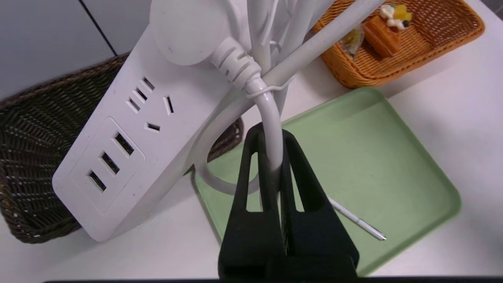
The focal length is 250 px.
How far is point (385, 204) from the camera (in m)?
0.414
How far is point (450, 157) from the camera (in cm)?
45.4
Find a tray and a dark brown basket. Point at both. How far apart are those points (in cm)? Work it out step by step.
Tray: at (379, 174), depth ≈ 43.3 cm
Dark brown basket: at (46, 113), depth ≈ 36.5 cm
Gap in the image plane ≈ 52.8 cm
Depth gap = 43.3 − 36.5 = 6.8 cm
Straight-line distance = √(gap in the image plane² + depth gap²) = √(52.8² + 6.8²) = 53.2 cm
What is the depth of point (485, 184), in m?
0.438
